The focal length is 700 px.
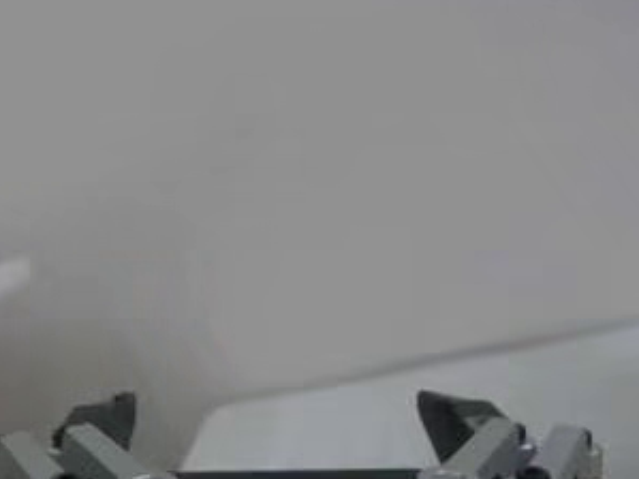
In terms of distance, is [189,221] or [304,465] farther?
[189,221]

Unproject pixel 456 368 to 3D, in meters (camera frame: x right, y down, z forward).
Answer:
(0.126, 0.122, 0.679)

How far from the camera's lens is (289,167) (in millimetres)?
678

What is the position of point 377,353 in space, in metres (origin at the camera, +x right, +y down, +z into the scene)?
(0.055, 0.113, 0.708)

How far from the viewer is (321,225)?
2.253ft

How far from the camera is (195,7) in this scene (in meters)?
0.65

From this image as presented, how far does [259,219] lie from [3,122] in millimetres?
283

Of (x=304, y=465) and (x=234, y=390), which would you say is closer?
(x=304, y=465)

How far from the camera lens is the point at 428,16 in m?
0.64

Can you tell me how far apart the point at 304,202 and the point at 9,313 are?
0.34 meters

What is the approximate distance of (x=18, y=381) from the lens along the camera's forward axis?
2.439 ft

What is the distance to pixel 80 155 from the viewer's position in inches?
27.19

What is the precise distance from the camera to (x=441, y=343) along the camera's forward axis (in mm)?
701

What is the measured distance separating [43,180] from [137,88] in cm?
14.0

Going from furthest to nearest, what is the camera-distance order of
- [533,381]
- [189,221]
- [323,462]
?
[189,221]
[533,381]
[323,462]

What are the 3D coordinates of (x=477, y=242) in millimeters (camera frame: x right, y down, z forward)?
(146, 3, 680)

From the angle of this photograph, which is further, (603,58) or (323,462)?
(603,58)

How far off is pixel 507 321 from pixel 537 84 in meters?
0.22

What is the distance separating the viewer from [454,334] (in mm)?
699

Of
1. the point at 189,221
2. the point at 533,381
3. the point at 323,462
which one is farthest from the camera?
the point at 189,221

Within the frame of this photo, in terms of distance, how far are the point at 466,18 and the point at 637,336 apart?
1.048 ft

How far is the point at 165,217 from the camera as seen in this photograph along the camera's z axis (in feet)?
2.28

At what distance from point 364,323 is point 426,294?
67mm
